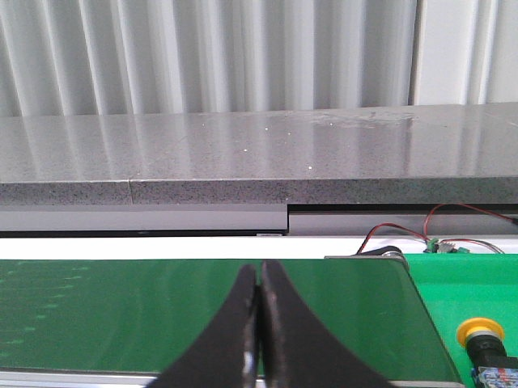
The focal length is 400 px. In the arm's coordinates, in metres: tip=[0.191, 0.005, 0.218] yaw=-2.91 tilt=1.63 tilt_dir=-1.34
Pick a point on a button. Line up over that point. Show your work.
Button: pixel (486, 344)
Where the gripper would land: below the image
Offset right in the image ≈ 0.174 m
Offset up in the image ≈ 0.178 m
Image right, in the arm's axes = (cos(yaw), sin(yaw)) = (cos(-2.91), sin(-2.91)) = (-0.973, -0.230)
Image up, in the arm's axes = (-sin(yaw), cos(yaw)) = (0.230, -0.973)
Move = offset right × image right + offset up × image up = 0.174 × (-0.973, -0.230) + 0.178 × (0.230, -0.973) = (-0.128, -0.213) m
New position = tip + move = (0.191, 0.005) + (-0.128, -0.213) = (0.063, -0.208) m
Distance to move = √((-0.128)² + (-0.213)²) = 0.249 m
Lined up before the move (within 0.02 m)? 0.249 ≥ 0.02, so no
